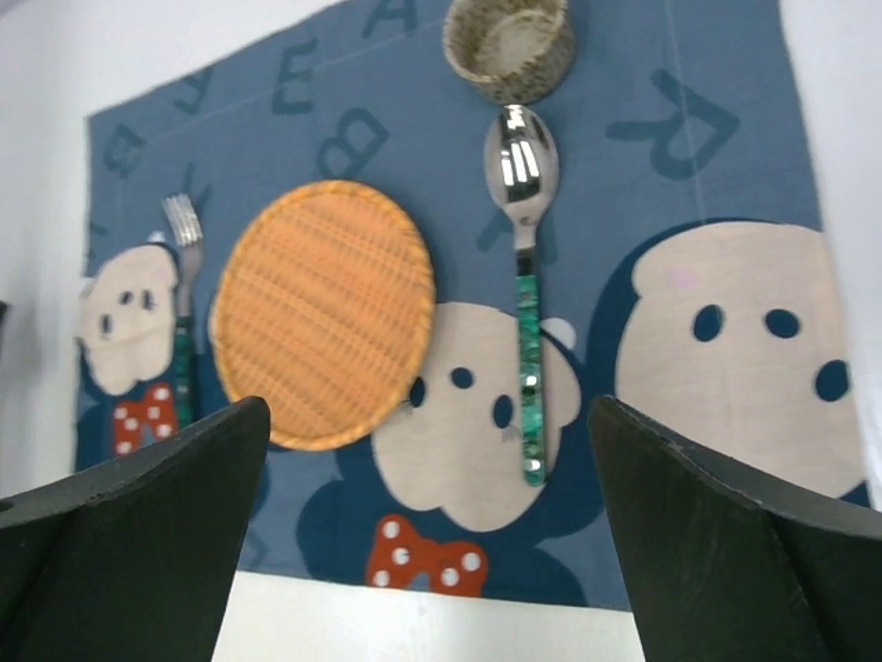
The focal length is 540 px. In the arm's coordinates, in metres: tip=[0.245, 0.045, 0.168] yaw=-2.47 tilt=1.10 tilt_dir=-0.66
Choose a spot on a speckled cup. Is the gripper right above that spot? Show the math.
Speckled cup: pixel (510, 47)
Spot straight below the gripper: (558, 420)
Error right in the image ≈ -0.018 m
Error up in the image ≈ 0.228 m
Image right, in the arm's axes = (cos(yaw), sin(yaw)) = (cos(-2.47), sin(-2.47)) = (-0.783, -0.622)
Image up, in the arm's axes = (-sin(yaw), cos(yaw)) = (0.622, -0.783)
Move = error right × image right + error up × image up = -0.018 × (-0.783, -0.622) + 0.228 × (0.622, -0.783) = (0.156, -0.167) m
Goal = tip + move = (0.245, 0.045) + (0.156, -0.167) = (0.401, -0.122) m
Length of the move = √(0.156² + (-0.167)²) = 0.229 m
Lined up (within 0.02 m)? 0.229 ≥ 0.02, so no
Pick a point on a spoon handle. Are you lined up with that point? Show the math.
Spoon handle: pixel (528, 279)
Spot straight below the gripper: (558, 420)
Error right in the image ≈ -0.013 m
Error up in the image ≈ 0.079 m
Image right, in the arm's axes = (cos(yaw), sin(yaw)) = (cos(-2.47), sin(-2.47)) = (-0.783, -0.622)
Image up, in the arm's axes = (-sin(yaw), cos(yaw)) = (0.622, -0.783)
Move = error right × image right + error up × image up = -0.013 × (-0.783, -0.622) + 0.079 × (0.622, -0.783) = (0.059, -0.054) m
Goal = tip + move = (0.245, 0.045) + (0.059, -0.054) = (0.304, -0.009) m
Length of the move = √(0.059² + (-0.054)²) = 0.080 m
Lined up (within 0.02 m)? 0.080 ≥ 0.02, so no
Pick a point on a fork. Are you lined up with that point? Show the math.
Fork: pixel (179, 210)
Spot straight below the gripper: (558, 420)
Error right in the image ≈ -0.316 m
Error up in the image ≈ 0.178 m
Image right, in the arm's axes = (cos(yaw), sin(yaw)) = (cos(-2.47), sin(-2.47)) = (-0.783, -0.622)
Image up, in the arm's axes = (-sin(yaw), cos(yaw)) = (0.622, -0.783)
Move = error right × image right + error up × image up = -0.316 × (-0.783, -0.622) + 0.178 × (0.622, -0.783) = (0.358, 0.057) m
Goal = tip + move = (0.245, 0.045) + (0.358, 0.057) = (0.603, 0.102) m
Length of the move = √(0.358² + 0.057²) = 0.363 m
Lined up (within 0.02 m)? 0.363 ≥ 0.02, so no
